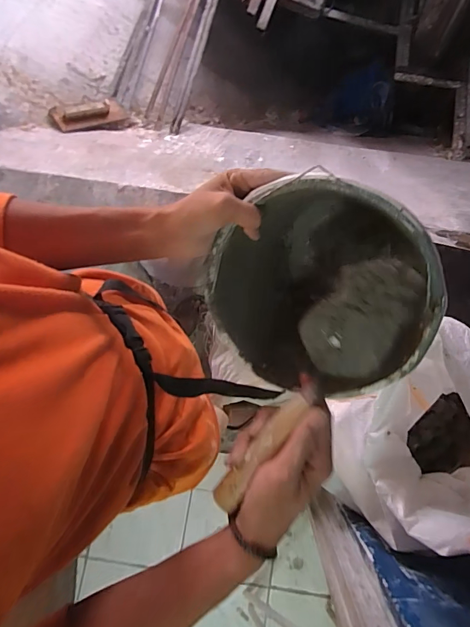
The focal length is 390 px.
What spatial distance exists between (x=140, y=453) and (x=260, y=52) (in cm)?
236.4

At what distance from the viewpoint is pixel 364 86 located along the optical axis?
2139mm

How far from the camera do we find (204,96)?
1899 millimetres

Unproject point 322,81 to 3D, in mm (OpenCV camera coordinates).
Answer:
(532, -1399, 2216)

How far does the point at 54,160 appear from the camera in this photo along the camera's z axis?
1.233m

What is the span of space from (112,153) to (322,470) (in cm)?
125.5

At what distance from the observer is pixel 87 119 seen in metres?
1.413

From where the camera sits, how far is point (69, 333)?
341 millimetres

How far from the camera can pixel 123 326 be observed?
462mm

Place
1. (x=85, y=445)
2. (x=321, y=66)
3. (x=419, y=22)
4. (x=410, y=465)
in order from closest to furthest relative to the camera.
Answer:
1. (x=85, y=445)
2. (x=410, y=465)
3. (x=419, y=22)
4. (x=321, y=66)

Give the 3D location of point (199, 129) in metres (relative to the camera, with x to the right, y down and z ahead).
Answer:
(-0.140, -0.776, 1.609)

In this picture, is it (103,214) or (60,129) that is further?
(60,129)

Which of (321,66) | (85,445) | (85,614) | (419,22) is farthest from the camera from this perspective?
(321,66)

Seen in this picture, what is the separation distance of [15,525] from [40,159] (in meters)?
1.255

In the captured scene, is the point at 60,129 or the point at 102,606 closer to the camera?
the point at 102,606

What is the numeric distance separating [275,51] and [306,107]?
356 millimetres

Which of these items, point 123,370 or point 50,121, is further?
point 50,121

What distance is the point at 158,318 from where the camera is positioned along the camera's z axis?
21.35 inches

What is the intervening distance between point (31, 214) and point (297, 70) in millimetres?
2310

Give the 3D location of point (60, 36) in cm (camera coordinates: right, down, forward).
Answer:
(-63.4, -102.5, 143.1)

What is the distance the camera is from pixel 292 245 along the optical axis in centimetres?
55.4

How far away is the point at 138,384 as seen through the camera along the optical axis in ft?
1.416

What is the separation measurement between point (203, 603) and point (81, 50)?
176.4cm
